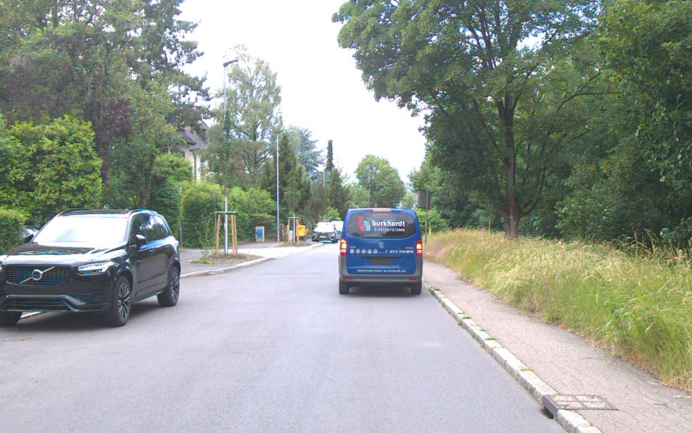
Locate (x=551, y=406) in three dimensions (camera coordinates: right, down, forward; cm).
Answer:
(174, 154, 650)

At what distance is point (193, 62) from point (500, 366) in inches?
2342

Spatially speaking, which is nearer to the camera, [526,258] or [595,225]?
[526,258]

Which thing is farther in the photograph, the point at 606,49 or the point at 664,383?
the point at 606,49

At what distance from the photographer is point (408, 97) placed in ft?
124

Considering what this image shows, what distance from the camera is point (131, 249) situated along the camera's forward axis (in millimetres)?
12665

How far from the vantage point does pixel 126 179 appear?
35.5m

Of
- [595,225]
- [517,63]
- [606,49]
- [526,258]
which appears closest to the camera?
[526,258]

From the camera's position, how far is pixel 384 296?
16.8m

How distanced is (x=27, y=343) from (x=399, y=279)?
7.96 meters

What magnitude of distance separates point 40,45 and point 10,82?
1453mm

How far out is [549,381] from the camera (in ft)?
23.6

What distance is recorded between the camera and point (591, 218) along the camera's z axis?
4044 cm

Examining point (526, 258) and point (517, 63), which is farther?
point (517, 63)

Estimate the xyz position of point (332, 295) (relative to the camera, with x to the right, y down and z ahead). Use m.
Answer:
(-0.30, 1.65, 16.99)

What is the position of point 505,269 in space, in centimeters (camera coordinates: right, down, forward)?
(282, 89, 1364)

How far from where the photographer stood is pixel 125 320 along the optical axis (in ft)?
39.1

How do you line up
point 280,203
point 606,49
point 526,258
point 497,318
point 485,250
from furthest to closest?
point 280,203 → point 485,250 → point 606,49 → point 526,258 → point 497,318

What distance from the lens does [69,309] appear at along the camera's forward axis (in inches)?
445

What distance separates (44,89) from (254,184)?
35.4 meters

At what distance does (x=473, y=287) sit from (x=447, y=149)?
19.7 metres

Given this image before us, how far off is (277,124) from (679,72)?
2148 inches

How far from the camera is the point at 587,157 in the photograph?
44.1 meters
